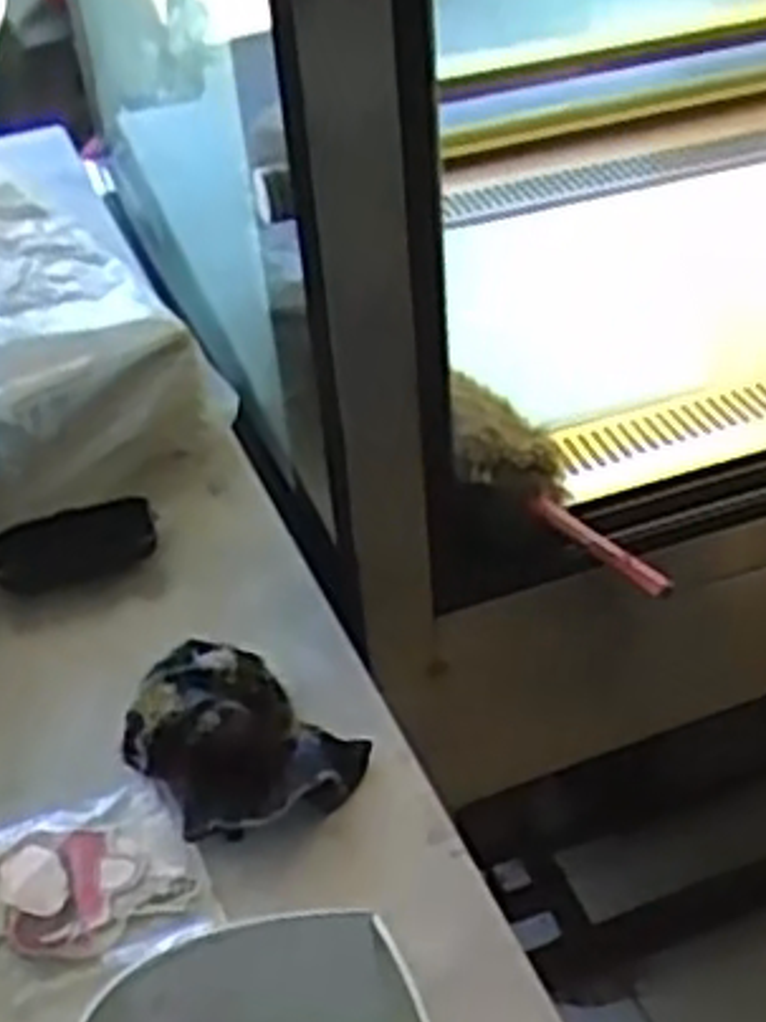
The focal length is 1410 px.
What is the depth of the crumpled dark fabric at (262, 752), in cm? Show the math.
Edge pixels: (152, 665), (338, 808)
Physical span ~ 13.4 cm
Span in the image = sqrt((338 - 152)**2 + (808 - 665)**2) = 235 px
Distance = focal length * physical span / span in the image = 1410 * 13.4 / 235 = 80.4 cm
